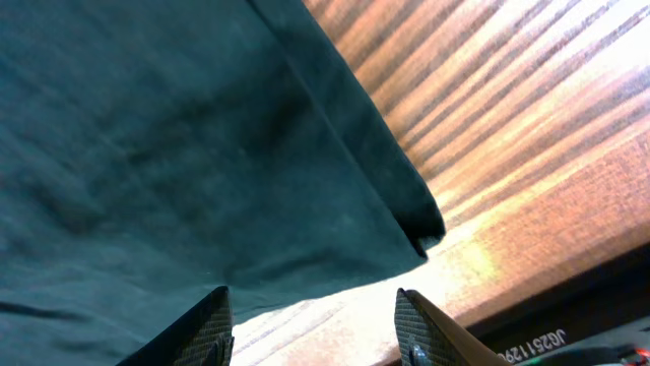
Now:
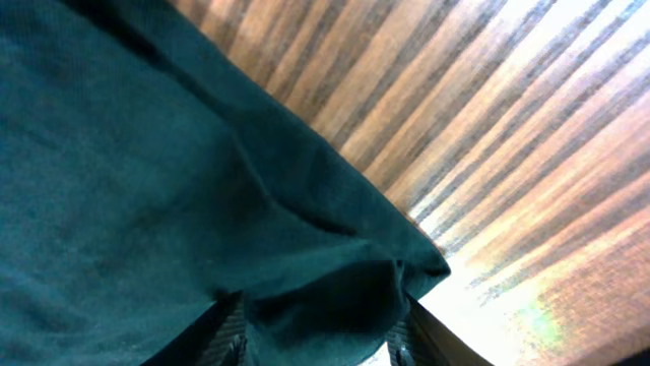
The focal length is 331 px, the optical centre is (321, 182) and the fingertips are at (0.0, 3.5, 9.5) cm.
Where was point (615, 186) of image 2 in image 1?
[564, 134]
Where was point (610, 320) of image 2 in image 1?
[539, 254]
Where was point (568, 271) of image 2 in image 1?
[516, 207]
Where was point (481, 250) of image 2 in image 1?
[453, 180]
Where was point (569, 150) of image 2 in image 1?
[534, 97]
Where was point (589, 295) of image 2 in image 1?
[528, 230]
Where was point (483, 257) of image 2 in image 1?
[453, 187]
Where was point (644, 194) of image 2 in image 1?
[582, 143]
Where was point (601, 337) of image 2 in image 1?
[530, 269]
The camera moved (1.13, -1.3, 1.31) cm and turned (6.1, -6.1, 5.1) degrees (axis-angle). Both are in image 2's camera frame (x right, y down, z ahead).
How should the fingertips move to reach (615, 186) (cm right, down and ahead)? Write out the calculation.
Match in image 1: (564, 134)
Lens distortion: small
With the camera's turn undone = (564, 134) rotated by (-6.1, 6.1, -5.1) degrees = (615, 142)
Disparity in y = 142 - 186 = -44 px
Pixels from centre = 142 - 182 = -40 px
Depth = (focal length · move down - pixels from centre · move ahead) / disparity = (331 · (-1.3) - (-40) · 1.31) / (-44) = (-430.3 - (-52.4)) / (-44) = -377.9 / (-44) = 8.6 cm
Right of the camera = (x - centre x) · depth / focal length = (615 - 321) · 8.6 / 331 = 7.6 cm
Down from the camera = (y - centre y) · depth / focal length = (186 - 182) · 8.6 / 331 = 0.1 cm
Offset = (right, down, depth) - fingertips = (7.6, 0.1, 8.6) - (0.0, 3.5, 9.5) = (7.6, -3.4, -0.9) cm
Is that point where the fingertips would close? no
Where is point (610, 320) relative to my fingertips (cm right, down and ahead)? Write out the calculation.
Match in image 1: (539, 254)
Lens distortion: small
With the camera's turn undone = (539, 254) rotated by (-6.1, 6.1, -5.1) degrees = (609, 276)
Disparity in y = 276 - 320 = -44 px
Pixels from centre = 276 - 182 = 94 px
Depth = (focal length · move down - pixels from centre · move ahead) / disparity = (331 · (-1.3) - 94 · 1.31) / (-44) = (-430.3 - 123.14) / (-44) = -553.44 / (-44) = 12.6 cm
Right of the camera = (x - centre x) · depth / focal length = (610 - 321) · 12.6 / 331 = 11.0 cm
Down from the camera = (y - centre y) · depth / focal length = (320 - 182) · 12.6 / 331 = 5.3 cm
Offset = (right, down, depth) - fingertips = (11.0, 5.3, 12.6) - (0.0, 3.5, 9.5) = (11.0, 1.8, 3.1) cm
Is that point where the fingertips would close? no
